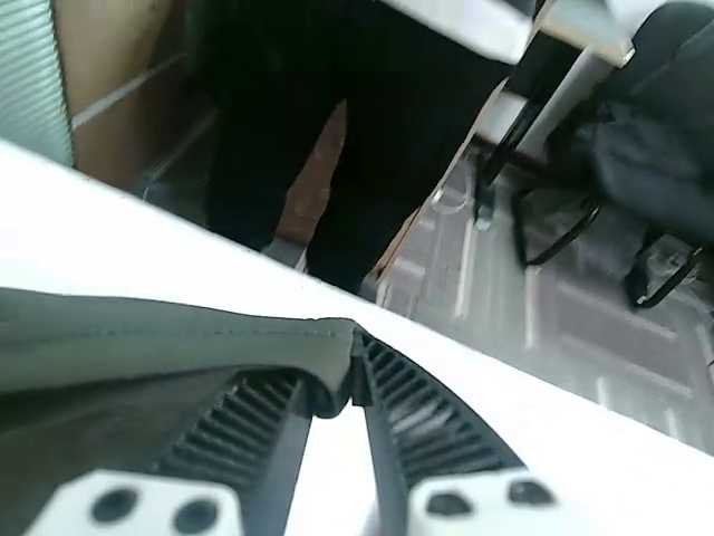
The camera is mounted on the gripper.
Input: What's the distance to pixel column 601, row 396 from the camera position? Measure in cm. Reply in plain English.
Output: Pixel column 601, row 396 sits 137.8 centimeters from the camera.
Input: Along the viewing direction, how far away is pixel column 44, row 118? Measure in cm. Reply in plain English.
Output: Pixel column 44, row 118 lies at roughly 97.8 centimeters from the camera.
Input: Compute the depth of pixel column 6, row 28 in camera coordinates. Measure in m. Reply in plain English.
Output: The depth of pixel column 6, row 28 is 0.818 meters.
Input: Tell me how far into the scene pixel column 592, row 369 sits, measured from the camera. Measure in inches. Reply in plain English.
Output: From where the picture was taken, pixel column 592, row 369 is about 56.6 inches away.
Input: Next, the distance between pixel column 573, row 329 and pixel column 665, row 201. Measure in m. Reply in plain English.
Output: A string stretched from pixel column 573, row 329 to pixel column 665, row 201 would measure 0.448 meters.
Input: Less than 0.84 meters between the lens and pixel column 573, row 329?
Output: No.
